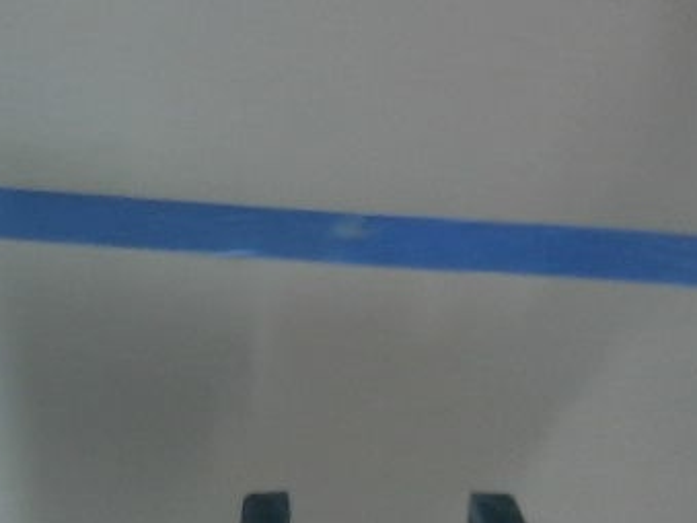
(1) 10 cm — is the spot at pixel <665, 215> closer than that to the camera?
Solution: No
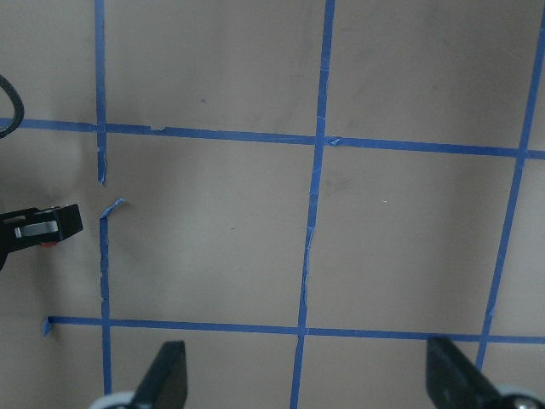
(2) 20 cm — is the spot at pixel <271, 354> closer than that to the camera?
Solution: No
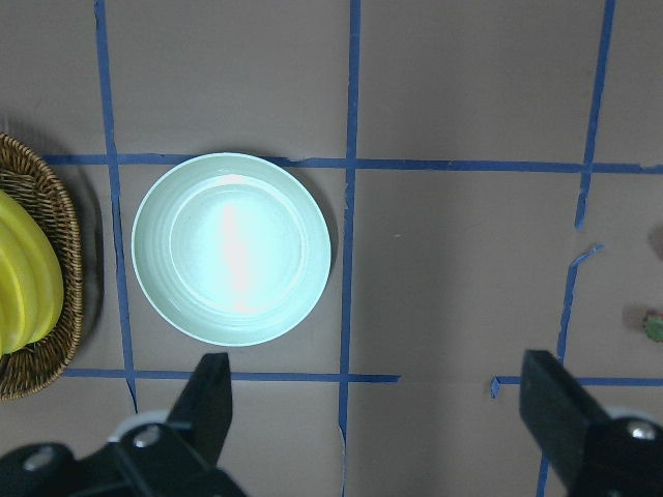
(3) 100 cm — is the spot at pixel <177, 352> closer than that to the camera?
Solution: Yes
